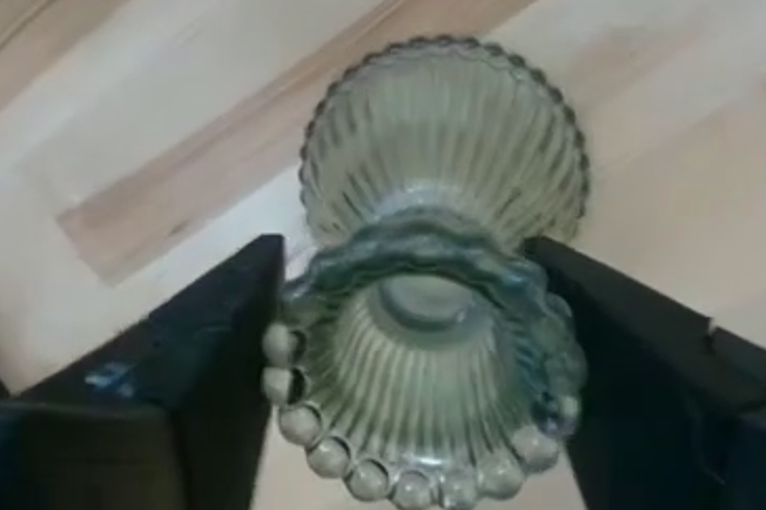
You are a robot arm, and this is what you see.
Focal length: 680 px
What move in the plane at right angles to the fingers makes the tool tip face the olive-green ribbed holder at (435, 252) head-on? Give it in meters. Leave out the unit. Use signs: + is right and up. (+0.001, +0.018)
